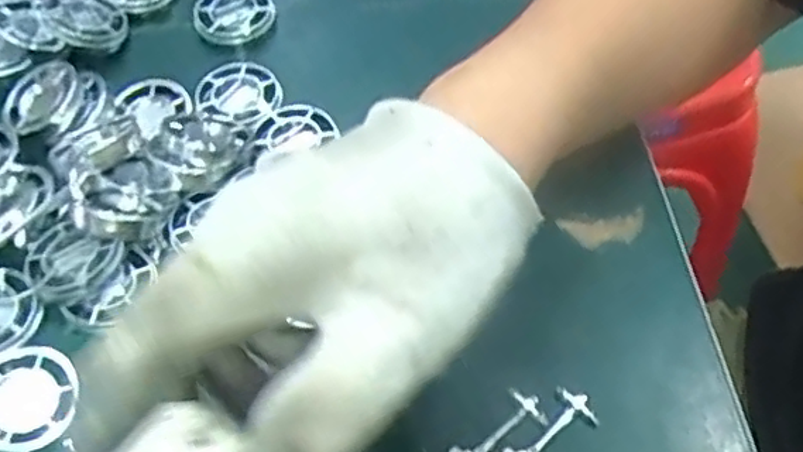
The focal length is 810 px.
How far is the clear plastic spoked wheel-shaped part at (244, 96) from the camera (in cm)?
37.4
